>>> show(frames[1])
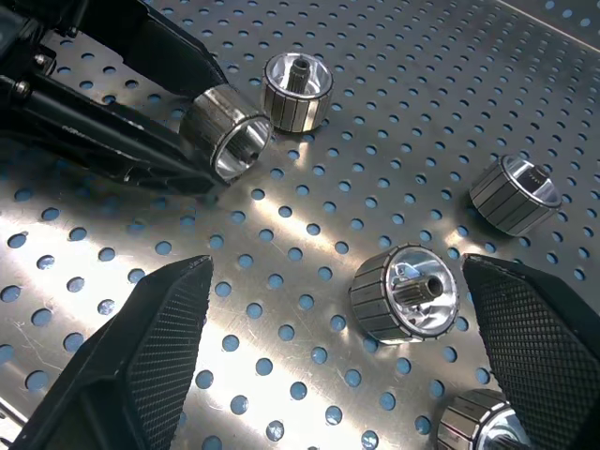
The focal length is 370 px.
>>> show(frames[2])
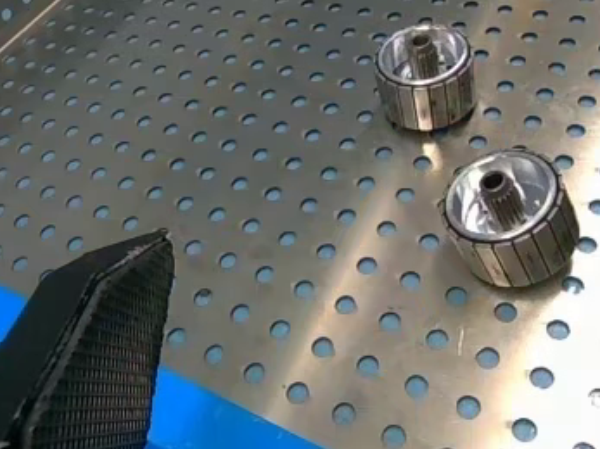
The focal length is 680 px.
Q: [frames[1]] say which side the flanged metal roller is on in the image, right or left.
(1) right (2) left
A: 1
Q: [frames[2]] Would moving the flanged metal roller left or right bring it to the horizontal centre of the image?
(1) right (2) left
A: 2
